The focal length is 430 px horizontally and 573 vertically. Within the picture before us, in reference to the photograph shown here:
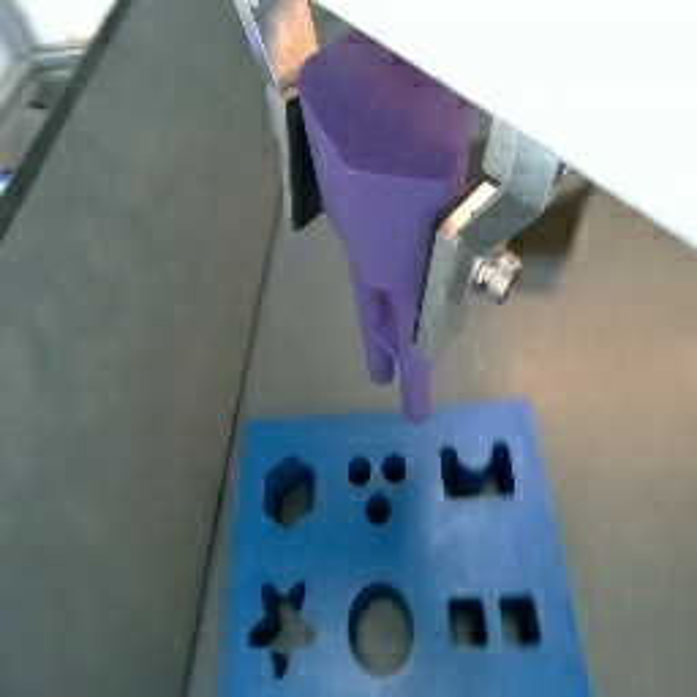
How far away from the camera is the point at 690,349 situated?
1.254 ft

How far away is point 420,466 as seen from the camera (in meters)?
0.319

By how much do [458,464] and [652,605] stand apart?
15.6 centimetres

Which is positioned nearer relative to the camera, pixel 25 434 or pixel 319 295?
pixel 25 434

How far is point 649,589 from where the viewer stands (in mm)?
310

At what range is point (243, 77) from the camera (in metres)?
0.534

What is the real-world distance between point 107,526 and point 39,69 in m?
0.842

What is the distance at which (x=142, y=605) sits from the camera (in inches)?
12.37

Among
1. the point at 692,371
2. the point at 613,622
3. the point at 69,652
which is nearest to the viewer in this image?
the point at 69,652

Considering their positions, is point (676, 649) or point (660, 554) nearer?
point (676, 649)

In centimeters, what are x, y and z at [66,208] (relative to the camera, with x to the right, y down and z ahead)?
(-22.7, -8.9, 35.0)

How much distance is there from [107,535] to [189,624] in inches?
3.28

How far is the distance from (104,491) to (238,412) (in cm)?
13.0

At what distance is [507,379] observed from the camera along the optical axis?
394mm

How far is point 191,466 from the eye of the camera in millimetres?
366

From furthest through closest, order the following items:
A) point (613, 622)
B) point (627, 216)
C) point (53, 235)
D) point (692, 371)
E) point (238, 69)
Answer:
1. point (238, 69)
2. point (627, 216)
3. point (692, 371)
4. point (53, 235)
5. point (613, 622)

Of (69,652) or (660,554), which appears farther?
(660,554)

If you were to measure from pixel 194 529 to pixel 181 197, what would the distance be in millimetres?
242

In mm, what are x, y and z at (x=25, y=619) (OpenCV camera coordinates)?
(-199, 128, 268)

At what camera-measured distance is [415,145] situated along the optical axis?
0.408 ft

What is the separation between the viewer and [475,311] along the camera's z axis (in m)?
0.429

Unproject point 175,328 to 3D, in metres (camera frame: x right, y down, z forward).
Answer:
(-0.150, -0.016, 0.388)

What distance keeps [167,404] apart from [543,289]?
0.369 m
